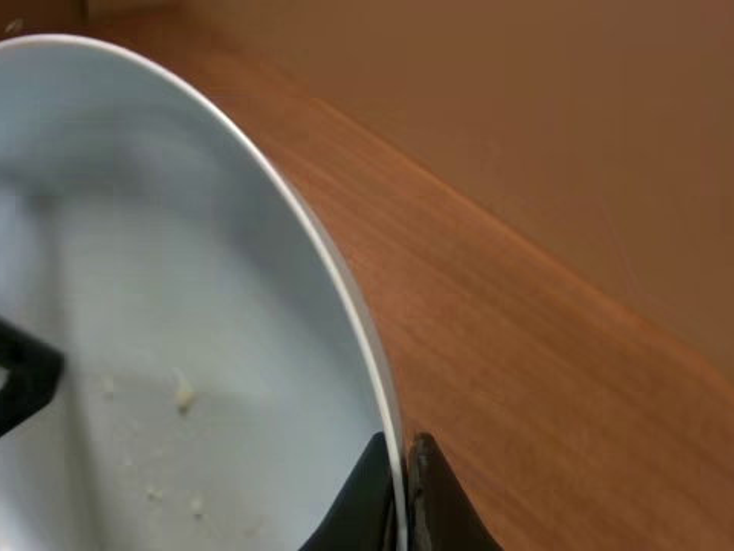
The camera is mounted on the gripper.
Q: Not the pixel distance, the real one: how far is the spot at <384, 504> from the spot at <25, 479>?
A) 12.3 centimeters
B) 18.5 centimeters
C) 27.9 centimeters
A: A
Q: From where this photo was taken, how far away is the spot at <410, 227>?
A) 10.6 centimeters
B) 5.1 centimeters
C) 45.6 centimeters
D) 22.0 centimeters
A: C
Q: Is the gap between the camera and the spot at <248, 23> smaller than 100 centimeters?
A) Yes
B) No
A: A
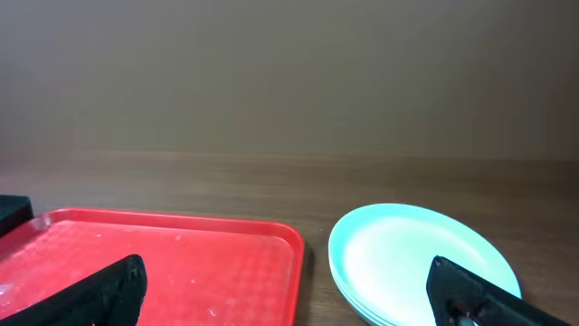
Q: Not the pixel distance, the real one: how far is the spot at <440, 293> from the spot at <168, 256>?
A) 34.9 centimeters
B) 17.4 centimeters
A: A
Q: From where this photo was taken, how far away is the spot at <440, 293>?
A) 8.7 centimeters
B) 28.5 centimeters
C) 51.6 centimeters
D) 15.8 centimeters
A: A
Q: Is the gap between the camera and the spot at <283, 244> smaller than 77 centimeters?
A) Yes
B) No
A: A
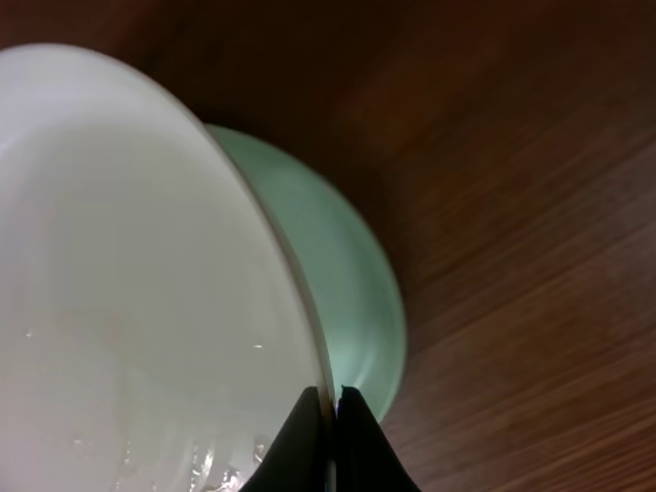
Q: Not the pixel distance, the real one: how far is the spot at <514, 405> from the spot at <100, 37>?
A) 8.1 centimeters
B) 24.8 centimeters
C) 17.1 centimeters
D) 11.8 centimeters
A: B
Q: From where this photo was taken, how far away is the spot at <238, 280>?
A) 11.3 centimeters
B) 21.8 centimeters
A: A
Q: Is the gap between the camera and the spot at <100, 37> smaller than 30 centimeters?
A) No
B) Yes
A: B
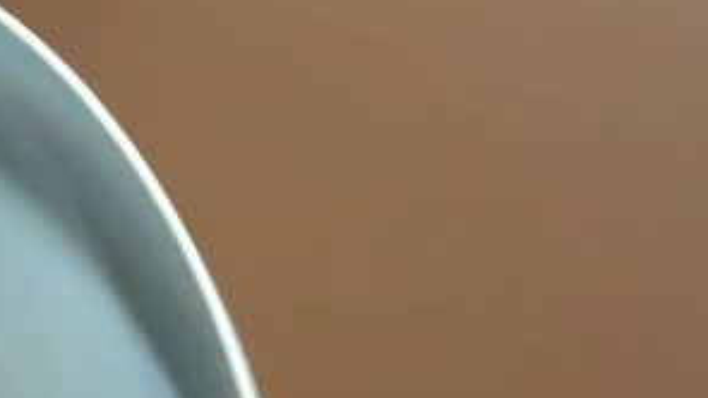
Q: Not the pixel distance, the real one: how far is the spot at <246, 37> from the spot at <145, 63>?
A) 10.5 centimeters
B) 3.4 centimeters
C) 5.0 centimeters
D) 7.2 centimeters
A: D
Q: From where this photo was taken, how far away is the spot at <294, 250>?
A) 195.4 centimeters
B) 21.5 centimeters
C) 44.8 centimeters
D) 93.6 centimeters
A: C
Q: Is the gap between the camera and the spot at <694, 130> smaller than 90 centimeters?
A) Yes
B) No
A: A
